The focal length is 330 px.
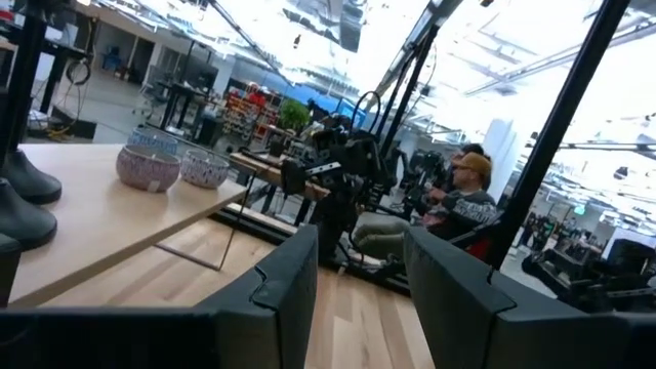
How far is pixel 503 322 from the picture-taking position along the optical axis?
55 millimetres

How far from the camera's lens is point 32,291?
0.163 meters

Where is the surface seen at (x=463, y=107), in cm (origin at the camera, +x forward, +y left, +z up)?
(399.8, -161.5, 96.7)

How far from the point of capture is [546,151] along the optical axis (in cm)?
66.9

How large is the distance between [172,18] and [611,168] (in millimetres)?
4967

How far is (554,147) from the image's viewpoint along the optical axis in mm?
664

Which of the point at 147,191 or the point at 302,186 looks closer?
the point at 147,191

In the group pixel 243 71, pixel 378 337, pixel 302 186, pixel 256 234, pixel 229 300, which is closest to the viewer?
pixel 229 300

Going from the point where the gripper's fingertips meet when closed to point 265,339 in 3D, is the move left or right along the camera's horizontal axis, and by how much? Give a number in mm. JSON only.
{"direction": "left", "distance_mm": 20}

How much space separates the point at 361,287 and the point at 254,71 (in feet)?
13.303

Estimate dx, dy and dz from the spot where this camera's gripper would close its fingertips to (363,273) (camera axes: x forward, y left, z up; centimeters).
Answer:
(57.4, -5.8, -15.8)

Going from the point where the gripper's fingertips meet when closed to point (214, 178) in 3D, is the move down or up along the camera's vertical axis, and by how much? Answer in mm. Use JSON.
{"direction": "up", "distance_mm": 30}

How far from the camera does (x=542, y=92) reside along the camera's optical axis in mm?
3586

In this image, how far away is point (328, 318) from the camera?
489 mm

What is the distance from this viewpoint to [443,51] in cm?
370.1

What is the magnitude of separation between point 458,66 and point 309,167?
3733 mm

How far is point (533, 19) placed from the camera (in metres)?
3.075

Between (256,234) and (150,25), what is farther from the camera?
(150,25)

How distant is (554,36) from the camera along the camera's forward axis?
3.158 meters

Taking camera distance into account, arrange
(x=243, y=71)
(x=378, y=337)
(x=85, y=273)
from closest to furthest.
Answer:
(x=85, y=273) < (x=378, y=337) < (x=243, y=71)

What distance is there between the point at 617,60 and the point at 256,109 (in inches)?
127.70

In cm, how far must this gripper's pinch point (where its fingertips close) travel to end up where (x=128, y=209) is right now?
24.7

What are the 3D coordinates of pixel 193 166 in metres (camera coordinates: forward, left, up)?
(0.420, 0.174, 0.026)

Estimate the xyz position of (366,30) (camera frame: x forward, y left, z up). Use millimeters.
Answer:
(3753, -412, 1780)

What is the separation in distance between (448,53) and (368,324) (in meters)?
3.827

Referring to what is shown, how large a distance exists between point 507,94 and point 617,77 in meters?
0.981

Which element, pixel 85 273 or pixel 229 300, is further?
pixel 85 273
